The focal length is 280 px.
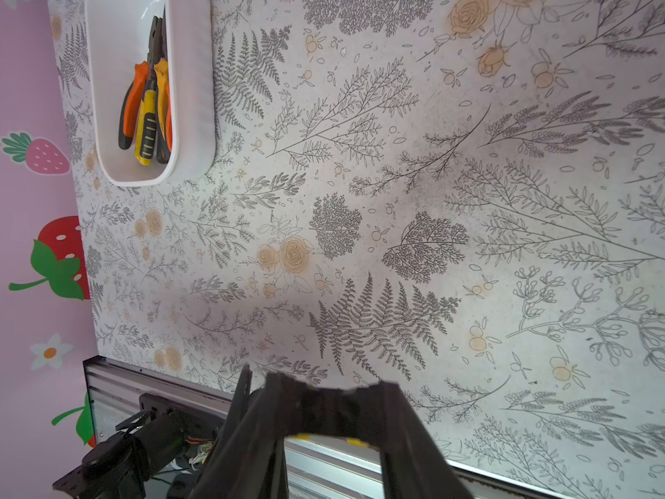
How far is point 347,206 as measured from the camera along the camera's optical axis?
0.917 feet

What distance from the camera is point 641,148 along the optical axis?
0.184 metres

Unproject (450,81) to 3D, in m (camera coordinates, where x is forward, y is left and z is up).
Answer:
(0.226, -0.095, 0.127)

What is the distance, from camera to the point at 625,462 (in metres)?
0.208

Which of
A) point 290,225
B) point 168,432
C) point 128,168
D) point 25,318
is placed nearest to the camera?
point 290,225

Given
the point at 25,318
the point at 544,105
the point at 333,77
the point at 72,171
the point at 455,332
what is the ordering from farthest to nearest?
the point at 72,171 > the point at 25,318 > the point at 333,77 > the point at 455,332 > the point at 544,105

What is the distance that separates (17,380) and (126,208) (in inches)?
14.96

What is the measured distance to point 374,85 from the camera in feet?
0.832

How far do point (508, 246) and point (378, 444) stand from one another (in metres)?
0.199

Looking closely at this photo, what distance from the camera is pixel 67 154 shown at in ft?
1.867

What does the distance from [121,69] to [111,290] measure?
0.349 meters

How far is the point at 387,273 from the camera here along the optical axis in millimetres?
270

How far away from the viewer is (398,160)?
0.828 ft

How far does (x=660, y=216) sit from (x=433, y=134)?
15.3 centimetres

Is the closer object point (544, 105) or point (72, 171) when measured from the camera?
point (544, 105)

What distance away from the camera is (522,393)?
23.2 cm

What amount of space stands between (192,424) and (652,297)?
51.6 cm

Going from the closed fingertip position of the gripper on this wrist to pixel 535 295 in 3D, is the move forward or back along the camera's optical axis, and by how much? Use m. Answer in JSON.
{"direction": "forward", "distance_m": 0.124}

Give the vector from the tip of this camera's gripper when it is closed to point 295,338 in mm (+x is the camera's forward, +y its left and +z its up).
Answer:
(233, 42, -48)

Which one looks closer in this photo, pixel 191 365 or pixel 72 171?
pixel 191 365

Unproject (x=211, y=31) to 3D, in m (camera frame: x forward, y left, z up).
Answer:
(0.331, 0.146, 0.245)

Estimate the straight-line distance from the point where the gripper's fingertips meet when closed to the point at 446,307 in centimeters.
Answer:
18.5

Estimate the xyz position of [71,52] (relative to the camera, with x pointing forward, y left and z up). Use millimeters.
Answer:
(491, 472, 332)

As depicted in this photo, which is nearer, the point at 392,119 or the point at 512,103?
the point at 512,103

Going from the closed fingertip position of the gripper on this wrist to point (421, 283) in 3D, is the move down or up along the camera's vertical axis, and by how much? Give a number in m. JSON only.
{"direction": "up", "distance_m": 0.020}

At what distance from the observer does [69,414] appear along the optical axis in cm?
57.4

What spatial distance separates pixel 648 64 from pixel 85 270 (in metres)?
0.854
